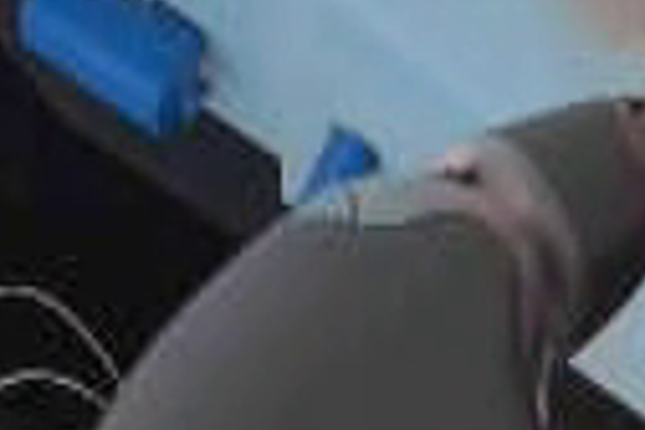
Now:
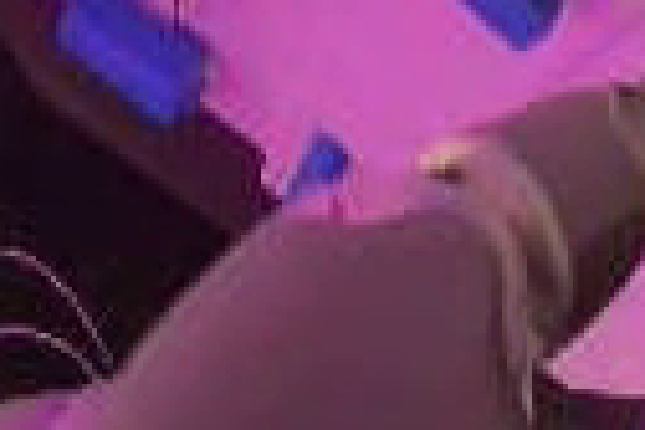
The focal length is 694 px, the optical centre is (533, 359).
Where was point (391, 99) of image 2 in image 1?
[425, 67]
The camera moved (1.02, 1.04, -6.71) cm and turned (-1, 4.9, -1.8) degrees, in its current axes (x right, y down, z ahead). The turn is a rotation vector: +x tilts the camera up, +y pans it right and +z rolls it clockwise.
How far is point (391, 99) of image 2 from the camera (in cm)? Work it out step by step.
Match in image 1: (425, 67)
Lens distortion: too large to triangulate
Estimated depth ~ 21.4 cm
